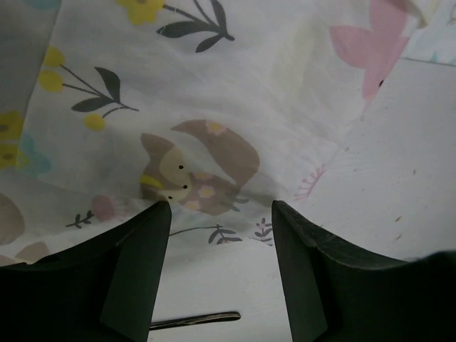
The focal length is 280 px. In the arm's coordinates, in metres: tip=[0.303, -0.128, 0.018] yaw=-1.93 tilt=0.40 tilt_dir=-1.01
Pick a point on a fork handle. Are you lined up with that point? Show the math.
Fork handle: at (196, 319)
Where the gripper would land: (217, 201)
Gap right in the image ~ -0.020 m
Gap up in the image ~ -0.123 m
Image right, in the arm's axes = (cos(yaw), sin(yaw)) = (cos(-1.93), sin(-1.93)) = (-0.352, -0.936)
Image up, in the arm's axes = (-sin(yaw), cos(yaw)) = (0.936, -0.352)
Move = gap right * image right + gap up * image up = -0.020 * (-0.352, -0.936) + (-0.123) * (0.936, -0.352) = (-0.108, 0.062) m
New position = tip + move = (0.303, -0.128) + (-0.108, 0.062) = (0.195, -0.066) m
Length of the move = sqrt((-0.108)**2 + 0.062**2) = 0.125 m
Lined up (within 0.02 m)? 0.125 >= 0.02, so no
